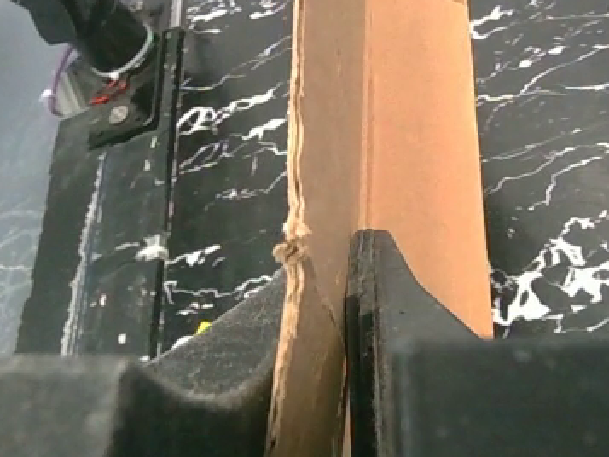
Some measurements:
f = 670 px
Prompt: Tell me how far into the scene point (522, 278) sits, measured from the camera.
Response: Approx. 366 mm

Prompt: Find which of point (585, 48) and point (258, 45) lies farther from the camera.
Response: Point (258, 45)

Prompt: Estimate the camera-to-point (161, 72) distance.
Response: Approx. 616 mm

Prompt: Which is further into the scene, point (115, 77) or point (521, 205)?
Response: Point (115, 77)

